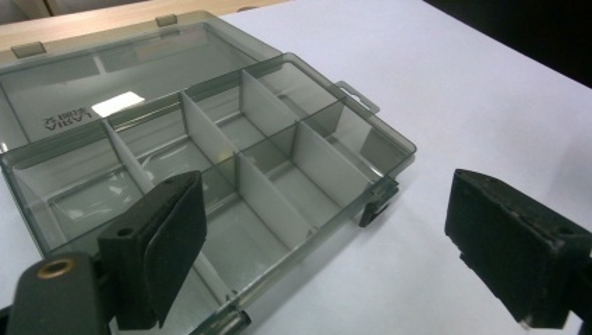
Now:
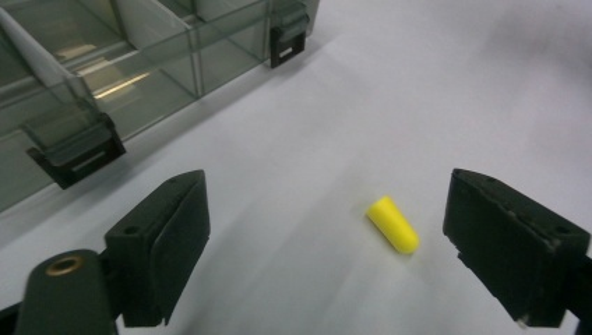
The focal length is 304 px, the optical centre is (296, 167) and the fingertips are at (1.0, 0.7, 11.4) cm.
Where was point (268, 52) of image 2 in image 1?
[360, 217]
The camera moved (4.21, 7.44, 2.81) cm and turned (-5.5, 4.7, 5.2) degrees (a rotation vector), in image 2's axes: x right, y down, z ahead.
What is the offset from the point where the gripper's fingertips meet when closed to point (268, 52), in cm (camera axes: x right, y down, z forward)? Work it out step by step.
Same point in image 1: (360, 217)
Lens distortion: small
Corrected for the turn = (360, 217) rotated by (5.5, -4.7, -5.2) degrees = (337, 182)
Shift in y = 182 − 52 = 130 px
Pixels from centre = 182 − 167 = 15 px
Depth = (focal length × move down − pixels from centre × move ahead) ÷ shift = (304 × 7.44 − 15 × 2.81) ÷ 130 = (2261.76 − 42.15) ÷ 130 = 2219.61 ÷ 130 = 17.1 cm
Right of the camera = (x − centre x) × depth ÷ focal length = (268 − 296) × 17.1 ÷ 304 = -1.6 cm
Down from the camera = (y − centre y) × depth ÷ focal length = (52 − 167) × 17.1 ÷ 304 = -6.5 cm
From the fingertips = (right, down, depth) − fingertips = (-1.6, -6.5, 17.1) − (1.0, 0.7, 11.4) = (-2.6, -7.2, 5.7) cm
Between the fingers? no
